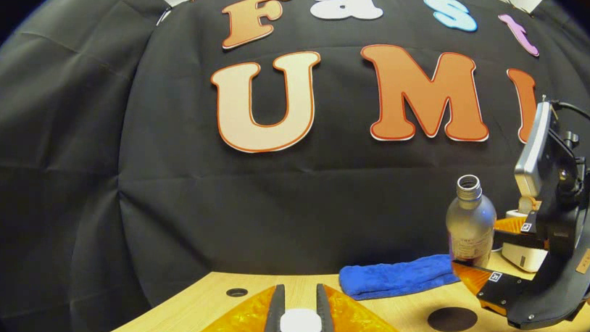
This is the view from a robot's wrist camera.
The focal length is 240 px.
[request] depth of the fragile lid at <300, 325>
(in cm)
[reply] About 8.5 centimetres.
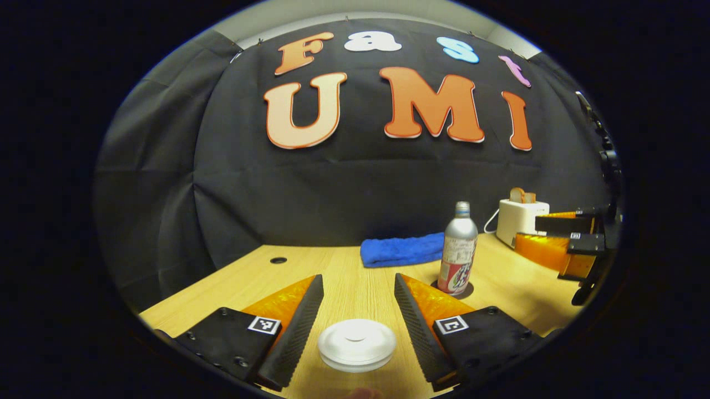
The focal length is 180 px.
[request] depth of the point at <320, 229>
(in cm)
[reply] About 62.4 centimetres.
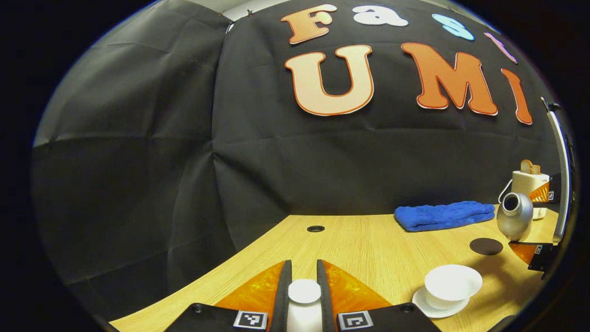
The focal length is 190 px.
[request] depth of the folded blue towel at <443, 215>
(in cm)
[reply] About 40.7 centimetres.
